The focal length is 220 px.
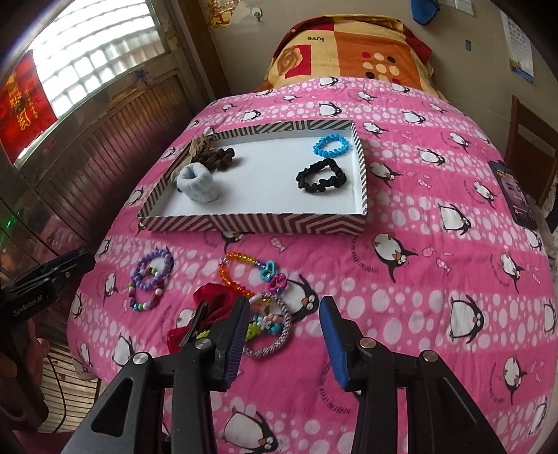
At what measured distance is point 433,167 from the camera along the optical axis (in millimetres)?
271

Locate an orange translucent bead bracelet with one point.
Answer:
(232,274)

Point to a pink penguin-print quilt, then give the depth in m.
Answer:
(436, 196), 0.242 m

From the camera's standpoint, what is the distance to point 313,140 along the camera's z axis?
0.353m

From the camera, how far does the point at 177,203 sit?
0.334m

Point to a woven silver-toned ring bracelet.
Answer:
[270,327]

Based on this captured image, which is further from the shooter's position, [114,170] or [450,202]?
[114,170]

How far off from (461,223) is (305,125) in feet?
0.992

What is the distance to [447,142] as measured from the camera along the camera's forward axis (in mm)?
291

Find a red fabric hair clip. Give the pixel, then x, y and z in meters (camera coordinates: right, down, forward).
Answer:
(213,304), at (-0.068, 0.057, 0.204)

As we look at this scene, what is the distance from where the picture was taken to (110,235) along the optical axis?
347 millimetres

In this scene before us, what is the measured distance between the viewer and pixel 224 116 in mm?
491

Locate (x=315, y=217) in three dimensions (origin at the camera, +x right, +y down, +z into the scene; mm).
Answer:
(35, -30, 215)

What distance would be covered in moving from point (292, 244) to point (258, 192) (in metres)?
0.105

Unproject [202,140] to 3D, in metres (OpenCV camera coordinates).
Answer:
(-0.158, -0.214, 0.373)

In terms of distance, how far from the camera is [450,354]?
140 millimetres

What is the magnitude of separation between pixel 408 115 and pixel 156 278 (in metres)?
0.567

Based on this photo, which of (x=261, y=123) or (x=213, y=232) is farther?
(x=261, y=123)

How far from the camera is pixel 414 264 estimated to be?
0.652 ft

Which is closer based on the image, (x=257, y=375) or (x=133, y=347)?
(x=257, y=375)

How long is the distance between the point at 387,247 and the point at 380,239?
13 mm
